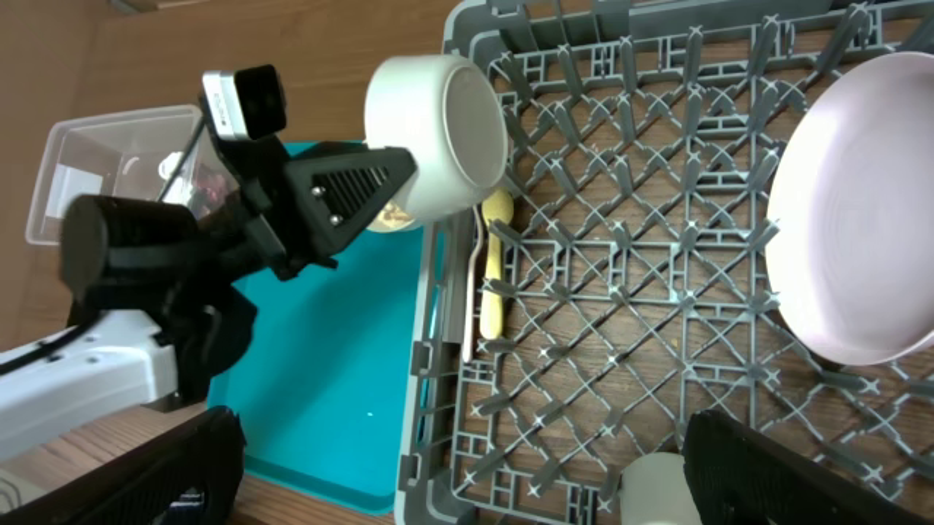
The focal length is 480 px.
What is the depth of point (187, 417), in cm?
61.0
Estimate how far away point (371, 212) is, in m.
0.298
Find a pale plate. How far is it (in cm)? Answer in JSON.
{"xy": [855, 219], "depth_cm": 30.3}
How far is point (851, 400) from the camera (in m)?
0.349
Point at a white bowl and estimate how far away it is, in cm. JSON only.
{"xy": [431, 131], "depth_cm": 28.5}
